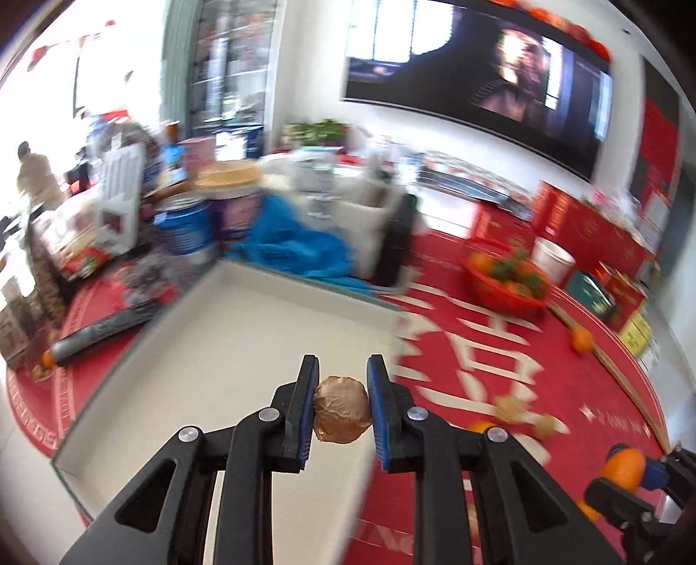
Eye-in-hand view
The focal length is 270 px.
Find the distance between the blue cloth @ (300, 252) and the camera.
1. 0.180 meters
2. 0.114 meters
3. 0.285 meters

3. 0.285 meters

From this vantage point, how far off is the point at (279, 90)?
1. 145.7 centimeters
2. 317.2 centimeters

1. 145.7 centimeters

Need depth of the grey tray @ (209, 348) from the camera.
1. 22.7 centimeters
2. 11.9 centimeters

1. 22.7 centimeters

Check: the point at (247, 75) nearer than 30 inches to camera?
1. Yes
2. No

2. No

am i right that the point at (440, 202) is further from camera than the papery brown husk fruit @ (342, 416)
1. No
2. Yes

2. Yes

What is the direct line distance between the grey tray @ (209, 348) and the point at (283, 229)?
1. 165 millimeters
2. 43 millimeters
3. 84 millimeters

1. 165 millimeters

